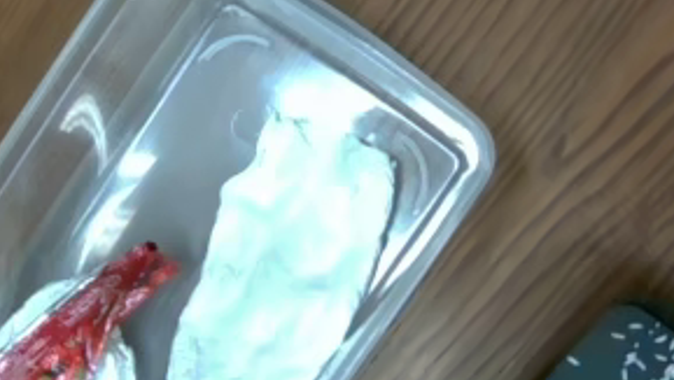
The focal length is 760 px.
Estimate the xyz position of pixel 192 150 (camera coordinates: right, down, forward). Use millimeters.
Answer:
(-83, -23, 428)

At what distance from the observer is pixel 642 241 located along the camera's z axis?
389 mm

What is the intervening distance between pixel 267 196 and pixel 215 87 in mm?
71

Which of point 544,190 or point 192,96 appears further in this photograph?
point 192,96

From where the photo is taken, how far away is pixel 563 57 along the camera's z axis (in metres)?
0.395

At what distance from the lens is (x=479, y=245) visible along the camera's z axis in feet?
1.318

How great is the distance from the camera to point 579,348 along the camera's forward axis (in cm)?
38.8

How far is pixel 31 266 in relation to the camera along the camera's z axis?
444 mm

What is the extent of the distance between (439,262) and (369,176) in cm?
5.9

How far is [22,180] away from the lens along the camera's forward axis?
0.379 metres

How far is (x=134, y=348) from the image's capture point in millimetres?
431

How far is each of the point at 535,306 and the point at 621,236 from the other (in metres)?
0.055

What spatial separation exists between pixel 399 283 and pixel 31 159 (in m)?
0.199

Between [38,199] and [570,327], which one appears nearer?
[570,327]

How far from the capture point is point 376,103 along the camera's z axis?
40.8 centimetres

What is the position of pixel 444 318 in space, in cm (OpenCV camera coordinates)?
(5.5, 6.6, 40.5)

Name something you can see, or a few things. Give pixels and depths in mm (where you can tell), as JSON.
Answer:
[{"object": "white napkin", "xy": [276, 287], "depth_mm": 404}, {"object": "red wrapper", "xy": [68, 355], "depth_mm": 393}, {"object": "clear bin", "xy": [68, 183]}]
